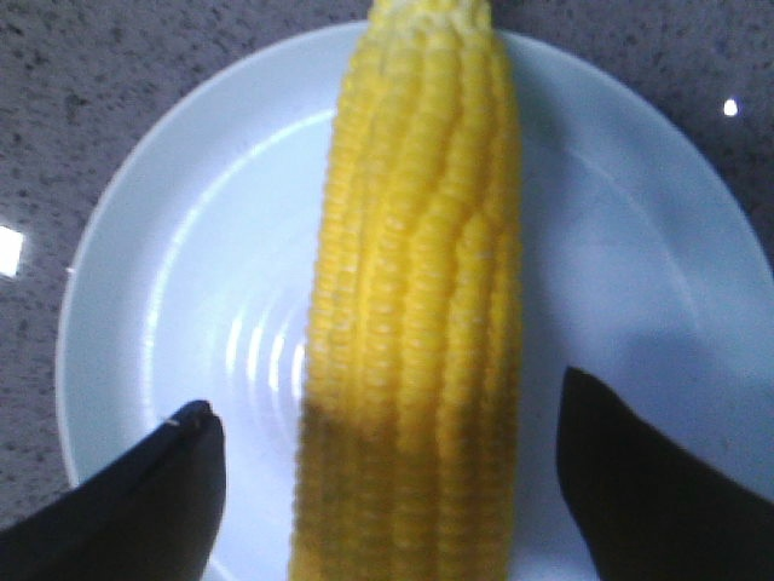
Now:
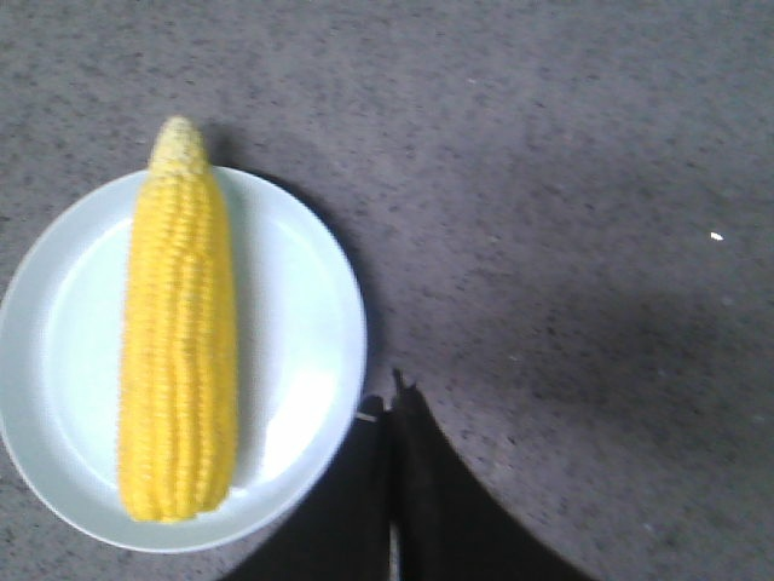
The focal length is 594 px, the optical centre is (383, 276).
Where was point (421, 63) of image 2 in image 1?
out of view
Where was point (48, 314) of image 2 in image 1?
[149, 283]
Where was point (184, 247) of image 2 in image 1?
[464, 202]
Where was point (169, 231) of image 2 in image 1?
[435, 162]
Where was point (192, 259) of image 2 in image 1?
[480, 232]
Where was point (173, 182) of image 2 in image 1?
[442, 45]
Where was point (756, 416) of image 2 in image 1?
out of view
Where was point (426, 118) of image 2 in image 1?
out of view
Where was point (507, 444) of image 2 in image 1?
out of view
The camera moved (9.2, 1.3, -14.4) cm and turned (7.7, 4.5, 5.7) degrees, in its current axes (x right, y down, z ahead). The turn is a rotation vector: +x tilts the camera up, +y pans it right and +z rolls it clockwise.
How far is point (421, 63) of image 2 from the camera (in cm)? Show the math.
In image 1: out of view, so can't triangulate
Depth by eye ≈ 31.0 cm
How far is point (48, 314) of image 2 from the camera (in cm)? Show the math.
In image 1: (149, 283)
Lens distortion: small
Corrected for the turn = (149, 283) rotated by (-7.7, -4.5, -5.7) degrees = (96, 392)
Shift in y = 392 - 314 = 78 px
Pixels from centre = 392 - 276 = 116 px
Depth = (focal length · move down - pixels from centre · move ahead) / shift = (594 · 1.3 - 116 · (-14.4)) / 78 = (772.2 - (-1670.4)) / 78 = 2442.6 / 78 = 31.3 cm
